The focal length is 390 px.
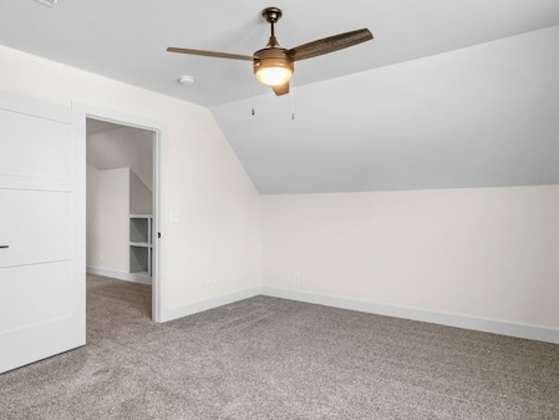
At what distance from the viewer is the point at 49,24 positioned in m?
2.71

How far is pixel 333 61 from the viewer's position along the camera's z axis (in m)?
3.29

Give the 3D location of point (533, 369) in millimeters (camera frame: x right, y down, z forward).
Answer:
(1943, 1222, 2963)

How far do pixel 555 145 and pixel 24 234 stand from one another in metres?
4.37

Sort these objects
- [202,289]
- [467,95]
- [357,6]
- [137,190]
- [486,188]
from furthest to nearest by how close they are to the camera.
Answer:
[137,190]
[202,289]
[486,188]
[467,95]
[357,6]

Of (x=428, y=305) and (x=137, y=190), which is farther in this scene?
(x=137, y=190)

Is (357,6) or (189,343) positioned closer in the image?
(357,6)

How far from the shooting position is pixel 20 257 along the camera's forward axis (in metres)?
2.98

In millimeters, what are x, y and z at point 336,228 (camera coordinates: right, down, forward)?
(726, 244, 4996)

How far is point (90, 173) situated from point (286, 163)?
4.49m

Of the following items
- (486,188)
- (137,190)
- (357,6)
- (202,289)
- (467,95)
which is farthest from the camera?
(137,190)

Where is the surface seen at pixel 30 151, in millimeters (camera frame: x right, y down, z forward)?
(-1936, -450, 3071)

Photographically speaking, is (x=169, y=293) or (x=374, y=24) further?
(x=169, y=293)

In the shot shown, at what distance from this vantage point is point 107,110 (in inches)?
146

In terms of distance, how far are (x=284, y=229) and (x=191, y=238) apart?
4.63ft

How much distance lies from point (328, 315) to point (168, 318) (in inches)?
70.9

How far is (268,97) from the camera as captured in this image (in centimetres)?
414

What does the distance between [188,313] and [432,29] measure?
11.9 ft

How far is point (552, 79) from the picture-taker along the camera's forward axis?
297 centimetres

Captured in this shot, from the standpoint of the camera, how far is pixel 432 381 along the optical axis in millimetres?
2760

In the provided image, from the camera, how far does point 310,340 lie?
3639 mm

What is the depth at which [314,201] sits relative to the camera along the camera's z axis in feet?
17.0

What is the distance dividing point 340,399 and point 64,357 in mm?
2271
